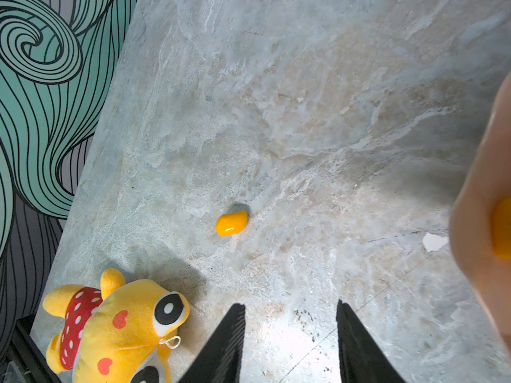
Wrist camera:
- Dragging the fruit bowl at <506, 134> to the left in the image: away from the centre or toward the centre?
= toward the centre
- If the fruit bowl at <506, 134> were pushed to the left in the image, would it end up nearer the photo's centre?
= yes
